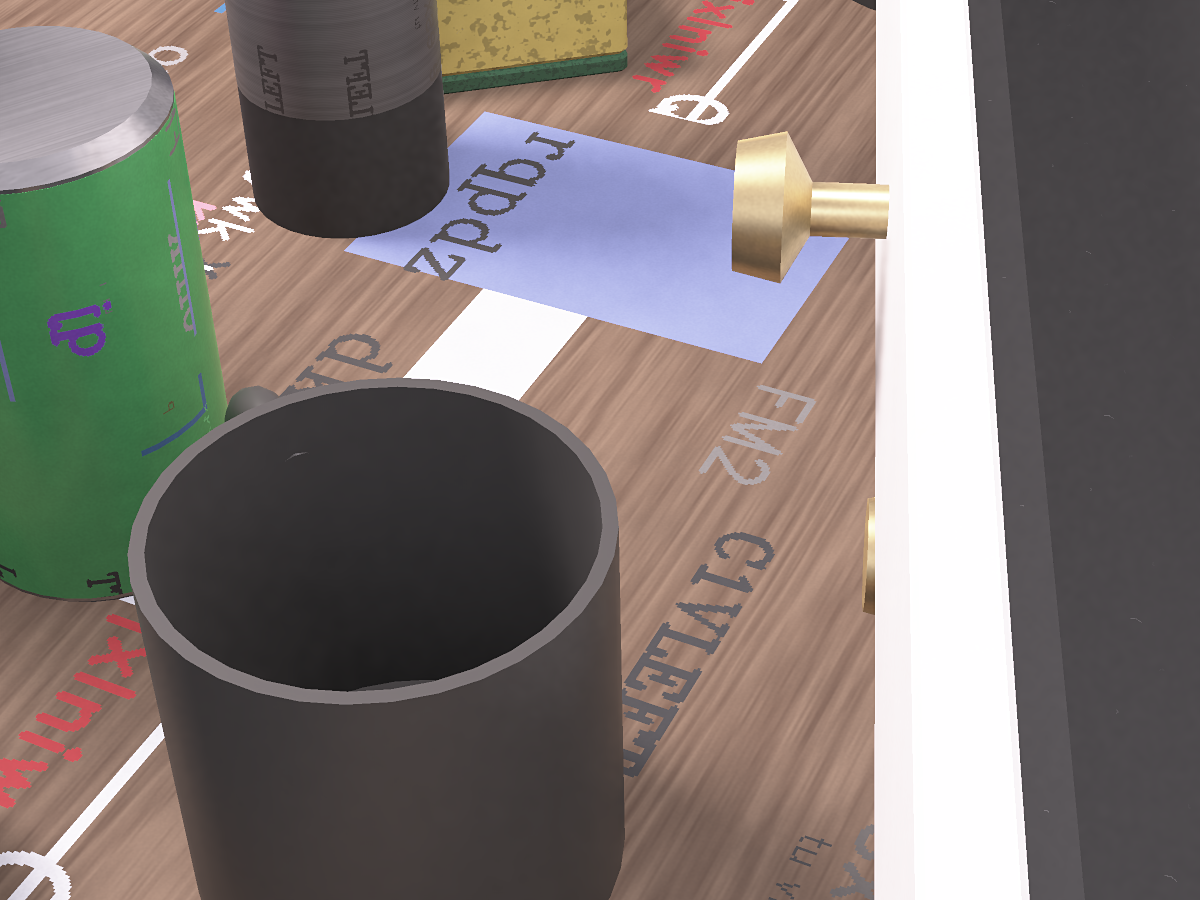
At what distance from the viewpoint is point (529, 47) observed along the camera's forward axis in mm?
682

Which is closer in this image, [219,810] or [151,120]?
[219,810]

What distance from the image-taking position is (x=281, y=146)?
0.608 meters

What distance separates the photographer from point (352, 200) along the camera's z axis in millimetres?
615

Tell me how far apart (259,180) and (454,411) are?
224mm

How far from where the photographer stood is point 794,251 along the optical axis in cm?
38.5

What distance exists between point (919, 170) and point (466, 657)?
18.3 cm

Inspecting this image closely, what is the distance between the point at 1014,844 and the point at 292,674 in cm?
26.0

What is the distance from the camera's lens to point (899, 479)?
0.298 metres

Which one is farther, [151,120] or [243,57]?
[243,57]

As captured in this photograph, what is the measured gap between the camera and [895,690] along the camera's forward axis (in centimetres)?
28.2

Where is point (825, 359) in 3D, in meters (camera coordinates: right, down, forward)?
(0.061, -0.025, 0.573)

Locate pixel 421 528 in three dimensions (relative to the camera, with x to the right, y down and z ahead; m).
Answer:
(-0.038, 0.017, 0.448)

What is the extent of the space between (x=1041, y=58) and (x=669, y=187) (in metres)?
0.164

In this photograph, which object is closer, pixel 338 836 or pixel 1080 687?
pixel 1080 687

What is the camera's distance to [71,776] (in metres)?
0.462

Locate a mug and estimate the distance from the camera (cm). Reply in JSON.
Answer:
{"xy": [386, 595], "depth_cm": 46.0}

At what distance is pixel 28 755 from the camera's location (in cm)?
46.7
